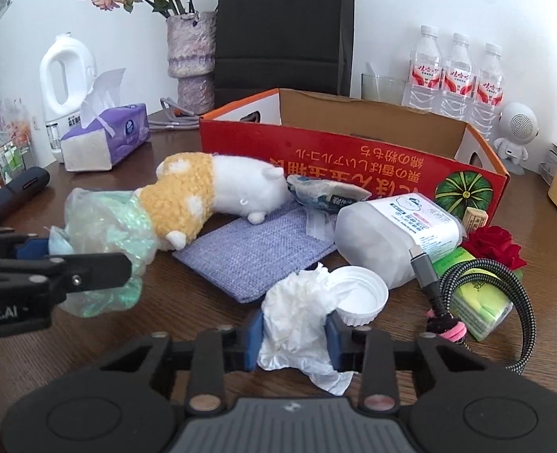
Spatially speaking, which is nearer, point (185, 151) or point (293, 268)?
point (293, 268)

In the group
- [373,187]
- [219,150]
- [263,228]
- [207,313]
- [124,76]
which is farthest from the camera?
[124,76]

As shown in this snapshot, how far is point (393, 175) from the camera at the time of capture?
10.19 inches

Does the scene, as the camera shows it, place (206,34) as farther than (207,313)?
Yes

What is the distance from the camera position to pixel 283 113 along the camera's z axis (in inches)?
19.52

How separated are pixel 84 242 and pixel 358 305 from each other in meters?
0.16

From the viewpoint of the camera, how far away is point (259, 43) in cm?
47.3

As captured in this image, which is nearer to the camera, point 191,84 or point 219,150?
point 219,150

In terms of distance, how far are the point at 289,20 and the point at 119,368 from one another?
0.54m

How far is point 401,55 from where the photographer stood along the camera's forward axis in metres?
0.47

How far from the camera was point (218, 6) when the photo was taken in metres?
0.46

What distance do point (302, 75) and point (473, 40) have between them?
34.3 cm

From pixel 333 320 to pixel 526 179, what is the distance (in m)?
0.53

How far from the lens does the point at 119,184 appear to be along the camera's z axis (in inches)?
13.58

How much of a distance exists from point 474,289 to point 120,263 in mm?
215

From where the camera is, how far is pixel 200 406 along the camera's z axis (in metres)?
0.05

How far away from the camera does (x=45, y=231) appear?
0.866 feet

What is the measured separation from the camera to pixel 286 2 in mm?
412

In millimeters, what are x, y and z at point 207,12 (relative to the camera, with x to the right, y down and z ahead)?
(-153, -446, 488)

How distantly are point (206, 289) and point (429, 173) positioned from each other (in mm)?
212

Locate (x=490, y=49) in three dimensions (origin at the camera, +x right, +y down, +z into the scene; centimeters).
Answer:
(37.2, -32.8, 36.0)

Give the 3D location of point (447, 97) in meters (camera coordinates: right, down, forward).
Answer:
(0.299, -0.238, 0.436)

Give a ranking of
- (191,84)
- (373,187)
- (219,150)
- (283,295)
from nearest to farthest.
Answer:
(283,295), (373,187), (219,150), (191,84)
